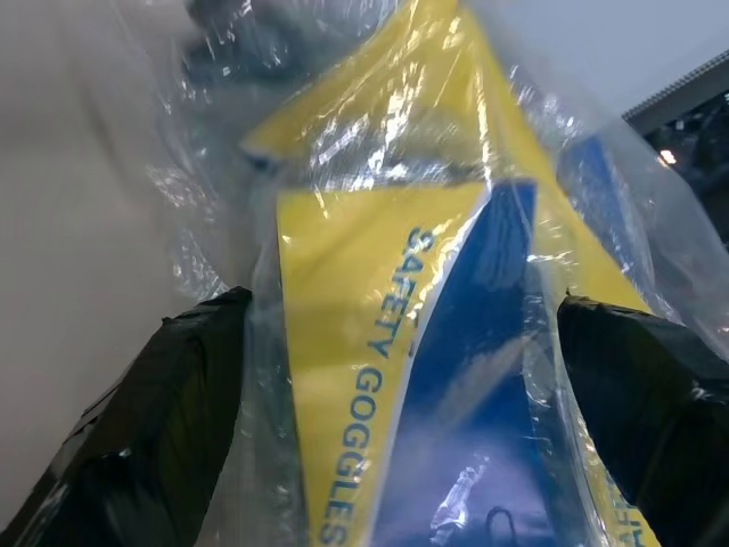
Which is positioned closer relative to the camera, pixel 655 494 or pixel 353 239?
pixel 655 494

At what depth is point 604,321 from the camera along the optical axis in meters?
0.083

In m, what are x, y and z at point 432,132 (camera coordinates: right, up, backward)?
(0.018, 0.035, -0.112)

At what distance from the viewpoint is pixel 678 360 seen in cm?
6.5

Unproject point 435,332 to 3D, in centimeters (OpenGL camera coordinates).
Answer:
(1.6, -1.2, -9.5)

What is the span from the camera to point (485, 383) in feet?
0.317

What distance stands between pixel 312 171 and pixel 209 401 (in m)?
0.059

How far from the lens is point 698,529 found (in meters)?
0.062

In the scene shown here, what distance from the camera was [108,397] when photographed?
0.066m

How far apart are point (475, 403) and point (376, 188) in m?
0.052

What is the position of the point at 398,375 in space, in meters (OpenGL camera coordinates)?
(0.008, -0.021, -0.091)

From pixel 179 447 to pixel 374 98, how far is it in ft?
0.293

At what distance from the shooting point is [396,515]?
0.290 feet

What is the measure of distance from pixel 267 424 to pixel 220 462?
0.76 inches

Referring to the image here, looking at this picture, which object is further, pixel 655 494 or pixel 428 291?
pixel 428 291

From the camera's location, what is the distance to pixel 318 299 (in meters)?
0.094

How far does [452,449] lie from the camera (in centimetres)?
9.2

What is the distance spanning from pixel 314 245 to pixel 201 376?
37 mm

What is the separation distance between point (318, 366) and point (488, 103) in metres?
0.077

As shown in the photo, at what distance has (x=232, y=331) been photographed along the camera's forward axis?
0.277ft
